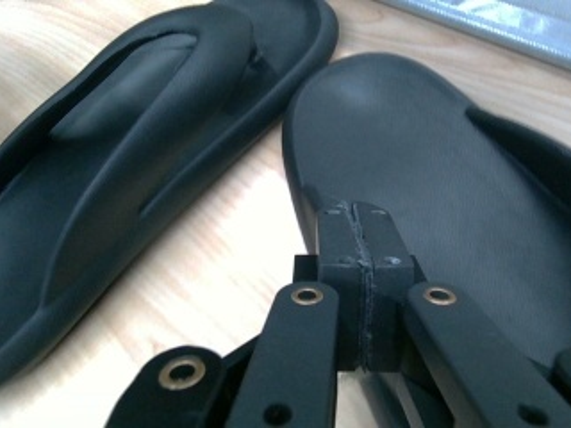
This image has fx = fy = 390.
- Farther one, pixel x=124, y=380 or pixel x=482, y=173?
- Pixel x=124, y=380
- please estimate depth for pixel x=72, y=38
(in inches)
- 12.6 in
- please estimate depth for pixel x=518, y=241
(in inches)
- 5.4 in
- So how far away from us is pixel x=216, y=222 in this picture? (in inches)
- 8.1 in
- Pixel x=165, y=316 is how far from the camera? (in inches)
- 7.6 in
